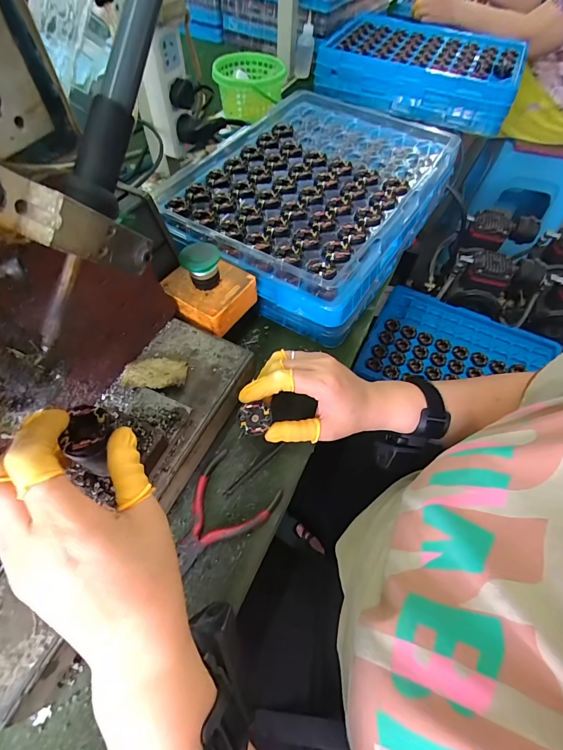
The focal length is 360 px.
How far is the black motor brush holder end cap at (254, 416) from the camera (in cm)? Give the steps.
Edges: (256, 402), (256, 435)
Physical size ≈ 3.0 cm
Apparent size = 435 - 402 = 33 px
Depth = focal length · physical size / apparent size = 360 · 3.0 / 33 = 32.7 cm
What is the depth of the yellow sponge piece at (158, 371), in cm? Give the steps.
Edges: (123, 371), (187, 375)
Physical size ≈ 5.8 cm
Apparent size = √((187 - 123)² + (375 - 371)²) = 64 px
Depth = focal length · physical size / apparent size = 360 · 5.8 / 64 = 32.6 cm
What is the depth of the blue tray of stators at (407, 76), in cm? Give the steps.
Edges: (317, 51), (517, 91)
Physical size ≈ 42.4 cm
Apparent size = √((517 - 317)² + (91 - 51)²) = 204 px
Depth = focal length · physical size / apparent size = 360 · 42.4 / 204 = 74.8 cm
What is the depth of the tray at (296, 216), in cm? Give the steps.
Edges: (418, 123), (272, 321)
Physical size ≈ 33.3 cm
Apparent size = √((418 - 272)² + (321 - 123)²) = 246 px
Depth = focal length · physical size / apparent size = 360 · 33.3 / 246 = 48.7 cm
